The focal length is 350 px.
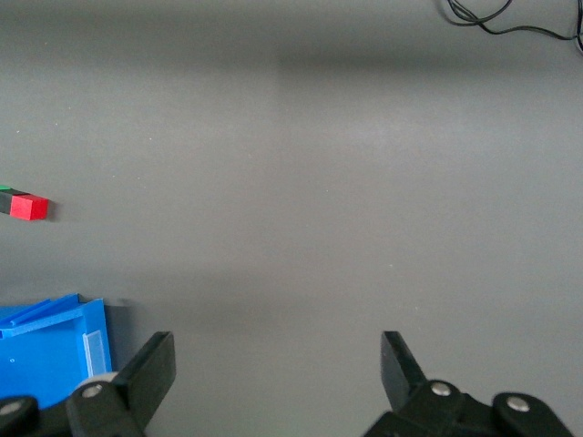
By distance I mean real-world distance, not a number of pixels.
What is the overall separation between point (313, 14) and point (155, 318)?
582mm

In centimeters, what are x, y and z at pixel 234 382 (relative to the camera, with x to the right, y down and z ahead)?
(-10.8, 29.7, 64.0)

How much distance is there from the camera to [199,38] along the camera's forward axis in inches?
22.35

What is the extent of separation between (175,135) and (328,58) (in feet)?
0.919

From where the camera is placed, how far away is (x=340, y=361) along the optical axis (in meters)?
0.621

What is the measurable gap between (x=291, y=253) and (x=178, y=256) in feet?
0.650

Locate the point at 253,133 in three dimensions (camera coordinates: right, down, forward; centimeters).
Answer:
(-6.6, -14.3, 58.1)

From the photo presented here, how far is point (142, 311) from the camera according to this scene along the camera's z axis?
2.078 ft

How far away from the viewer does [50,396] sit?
65.1 centimetres

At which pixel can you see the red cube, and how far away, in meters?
(29,208), 0.583 meters

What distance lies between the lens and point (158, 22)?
0.569 m

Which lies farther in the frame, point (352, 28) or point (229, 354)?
point (229, 354)

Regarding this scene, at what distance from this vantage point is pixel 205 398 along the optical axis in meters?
0.647

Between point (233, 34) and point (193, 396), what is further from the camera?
point (193, 396)

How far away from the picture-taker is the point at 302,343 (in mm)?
622

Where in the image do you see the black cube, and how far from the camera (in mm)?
[5, 204], 591 mm

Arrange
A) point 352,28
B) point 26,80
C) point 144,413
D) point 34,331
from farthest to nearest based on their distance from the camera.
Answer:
1. point 34,331
2. point 26,80
3. point 352,28
4. point 144,413

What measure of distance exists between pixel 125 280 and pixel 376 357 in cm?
46.6

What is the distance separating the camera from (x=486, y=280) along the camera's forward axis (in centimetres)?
58.7
